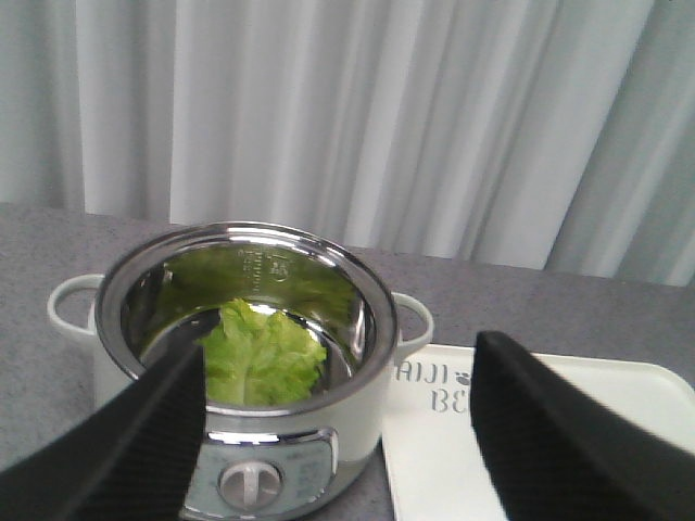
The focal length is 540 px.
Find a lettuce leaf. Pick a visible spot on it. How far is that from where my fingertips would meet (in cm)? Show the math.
Where the fingertips would meet: at (336, 373), depth ~ 12.0 cm
Lettuce leaf: at (264, 360), depth ~ 45.8 cm
Forward = object depth - fingertip depth = 45.8 - 12.0 = 33.8 cm
Right of the fingertips ~ -6.0 cm
Down from the fingertips ~ 7.4 cm
Distance = sqrt(forward**2 + right**2 + down**2) = sqrt(33.8**2 + (-6.0)**2 + 7.4**2) = 35.1 cm
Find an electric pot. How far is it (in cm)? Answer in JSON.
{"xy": [276, 461], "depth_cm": 35.0}
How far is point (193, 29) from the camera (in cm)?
64.9
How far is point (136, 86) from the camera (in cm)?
71.5
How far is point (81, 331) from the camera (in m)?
0.386
